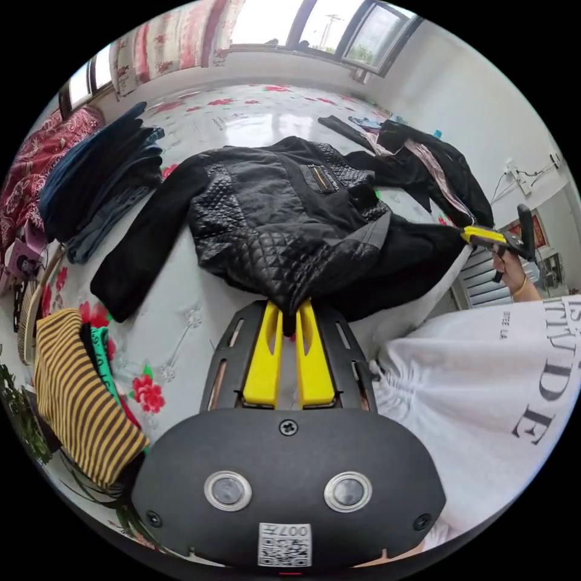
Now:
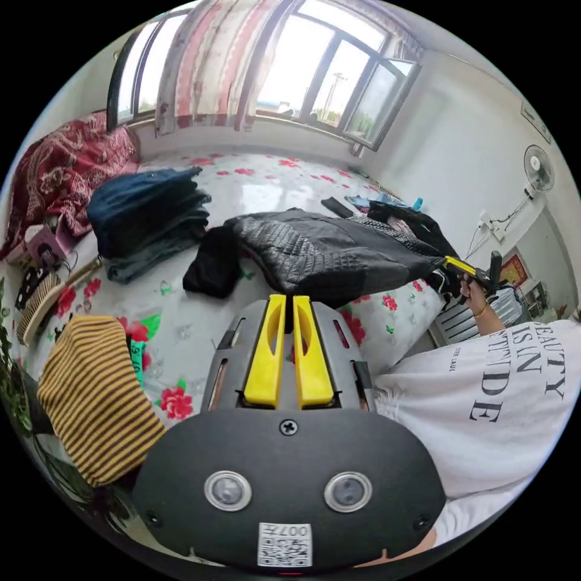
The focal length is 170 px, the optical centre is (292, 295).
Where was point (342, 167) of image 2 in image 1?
[343, 93]
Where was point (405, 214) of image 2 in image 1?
[426, 139]
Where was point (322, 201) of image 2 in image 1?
[320, 119]
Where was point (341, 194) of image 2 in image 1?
[344, 115]
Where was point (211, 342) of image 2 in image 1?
[172, 313]
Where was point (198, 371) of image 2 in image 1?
[162, 355]
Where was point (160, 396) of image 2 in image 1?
[131, 387]
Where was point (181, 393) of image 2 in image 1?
[149, 382]
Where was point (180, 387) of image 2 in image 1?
[147, 375]
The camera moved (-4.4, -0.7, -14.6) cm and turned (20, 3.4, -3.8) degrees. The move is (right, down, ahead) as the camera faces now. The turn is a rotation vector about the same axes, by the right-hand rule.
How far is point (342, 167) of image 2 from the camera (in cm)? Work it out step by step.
Match in image 1: (343, 93)
Lens distortion: too large to triangulate
Depth by eye ≈ 183.0 cm
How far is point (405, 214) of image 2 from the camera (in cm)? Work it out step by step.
Match in image 1: (426, 139)
Lens distortion: too large to triangulate
Depth by eye ≈ 85.1 cm
